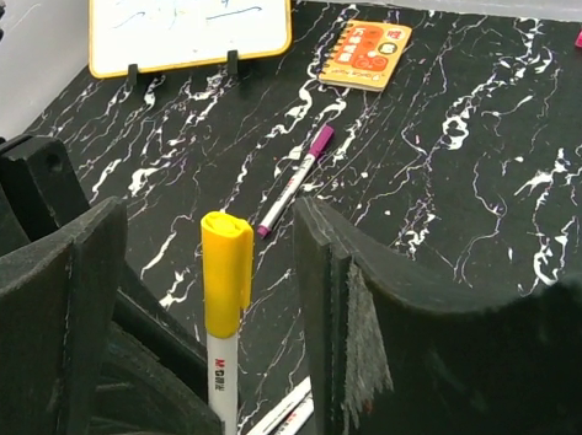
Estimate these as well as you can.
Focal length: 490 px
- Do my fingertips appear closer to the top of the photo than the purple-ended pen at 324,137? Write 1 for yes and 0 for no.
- 0
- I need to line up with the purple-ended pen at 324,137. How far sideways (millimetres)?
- 105 mm to the right
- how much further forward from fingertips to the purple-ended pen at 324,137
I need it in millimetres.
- 250 mm
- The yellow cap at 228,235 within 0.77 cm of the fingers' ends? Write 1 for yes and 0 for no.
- 0
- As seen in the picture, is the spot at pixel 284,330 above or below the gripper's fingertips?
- below
